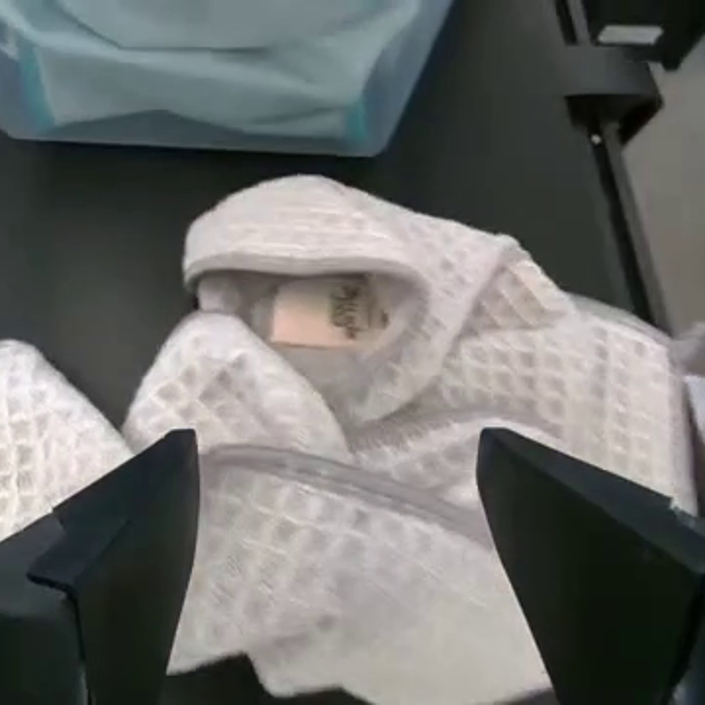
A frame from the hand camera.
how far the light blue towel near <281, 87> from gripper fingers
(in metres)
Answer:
Estimated at 0.130 m.
